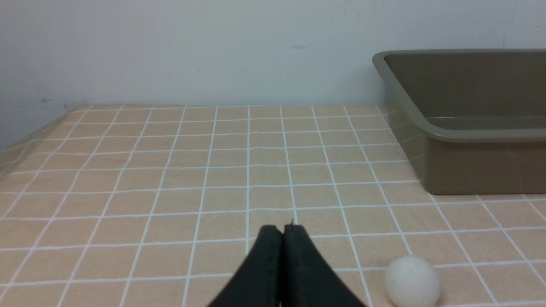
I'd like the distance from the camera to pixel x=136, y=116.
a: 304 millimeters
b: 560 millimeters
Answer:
b
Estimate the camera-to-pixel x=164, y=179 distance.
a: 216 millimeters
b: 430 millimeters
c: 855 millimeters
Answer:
b
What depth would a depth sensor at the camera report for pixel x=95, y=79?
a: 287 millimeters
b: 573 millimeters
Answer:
b
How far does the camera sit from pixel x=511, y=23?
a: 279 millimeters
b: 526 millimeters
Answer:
b
